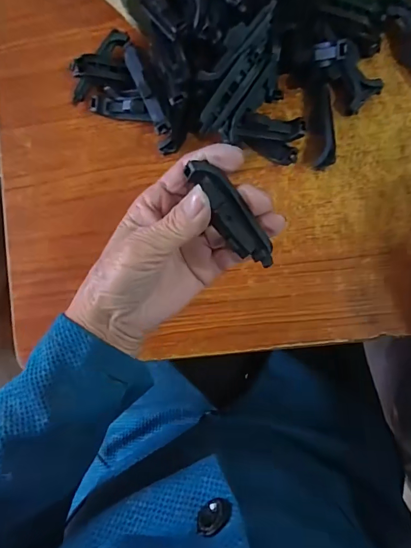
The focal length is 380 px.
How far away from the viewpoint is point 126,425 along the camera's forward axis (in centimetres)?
40.3

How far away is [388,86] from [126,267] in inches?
10.67

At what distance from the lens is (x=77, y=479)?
0.285 m

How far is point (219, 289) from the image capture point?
1.102 ft

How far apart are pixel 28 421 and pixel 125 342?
7.8cm

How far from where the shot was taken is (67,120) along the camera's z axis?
0.359 metres

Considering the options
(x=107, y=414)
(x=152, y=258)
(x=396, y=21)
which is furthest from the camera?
(x=396, y=21)

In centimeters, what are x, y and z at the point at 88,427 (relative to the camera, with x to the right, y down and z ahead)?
(-8.3, 10.9, 27.2)

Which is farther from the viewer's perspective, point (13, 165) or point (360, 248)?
point (13, 165)

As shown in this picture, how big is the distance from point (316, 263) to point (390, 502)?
25.2 centimetres

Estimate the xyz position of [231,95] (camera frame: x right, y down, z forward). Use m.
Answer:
(0.020, -0.139, 0.300)

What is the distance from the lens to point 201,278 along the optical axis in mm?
270

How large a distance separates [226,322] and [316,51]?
23.1 centimetres

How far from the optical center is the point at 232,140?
0.301 meters

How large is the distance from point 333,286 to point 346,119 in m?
0.143

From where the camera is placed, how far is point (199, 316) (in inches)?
13.20

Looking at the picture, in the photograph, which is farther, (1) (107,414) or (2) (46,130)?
(2) (46,130)

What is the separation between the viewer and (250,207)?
0.739 feet

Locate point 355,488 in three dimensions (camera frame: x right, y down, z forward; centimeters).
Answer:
(14.0, 20.1, 35.9)

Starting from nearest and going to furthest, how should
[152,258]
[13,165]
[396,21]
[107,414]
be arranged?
[152,258] < [107,414] < [396,21] < [13,165]

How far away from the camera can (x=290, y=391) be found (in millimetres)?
406

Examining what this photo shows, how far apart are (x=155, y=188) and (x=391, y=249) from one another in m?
0.203

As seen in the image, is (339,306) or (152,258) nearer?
(152,258)
